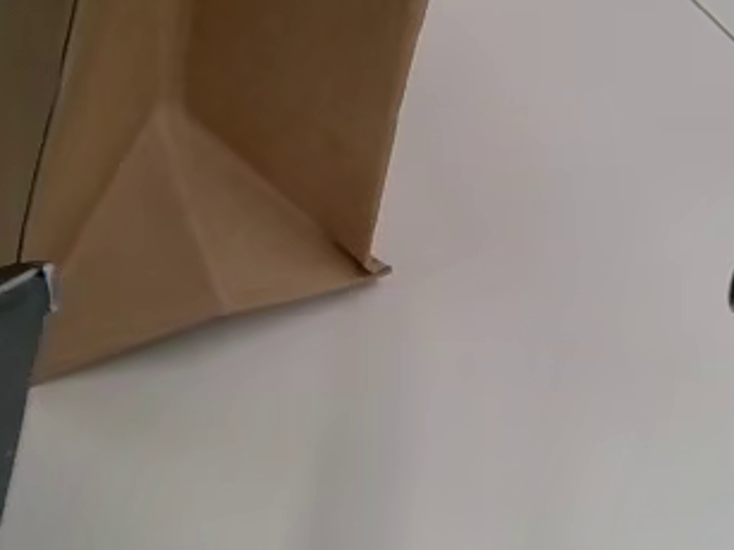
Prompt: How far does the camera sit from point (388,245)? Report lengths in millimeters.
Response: ~256 mm

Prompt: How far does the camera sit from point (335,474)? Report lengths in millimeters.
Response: ~213 mm

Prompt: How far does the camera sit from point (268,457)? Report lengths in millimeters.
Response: ~211 mm

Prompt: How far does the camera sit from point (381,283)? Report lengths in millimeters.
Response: ~248 mm

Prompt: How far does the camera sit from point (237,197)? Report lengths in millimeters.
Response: ~238 mm

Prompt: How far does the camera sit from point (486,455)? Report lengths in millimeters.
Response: ~222 mm

